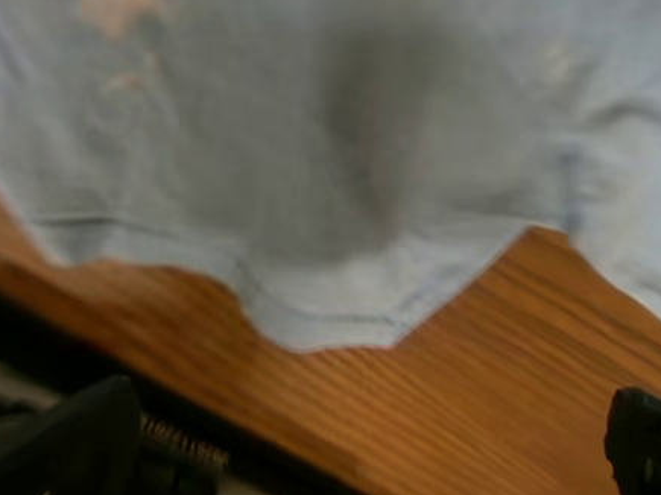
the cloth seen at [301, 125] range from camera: 153 mm
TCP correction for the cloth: left 22 mm, up 34 mm
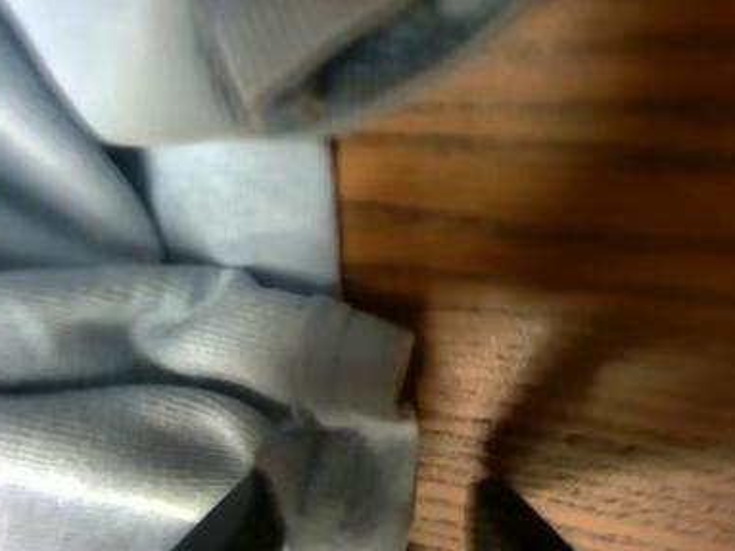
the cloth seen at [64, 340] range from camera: 88 mm
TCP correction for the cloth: left 44 mm, up 26 mm
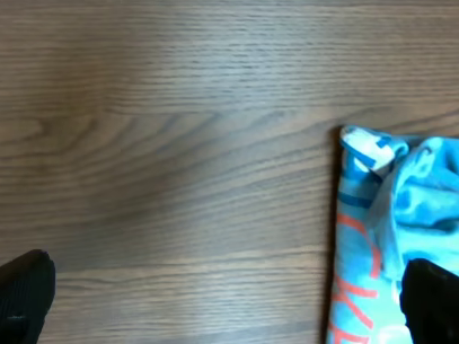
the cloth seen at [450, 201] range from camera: 274 mm
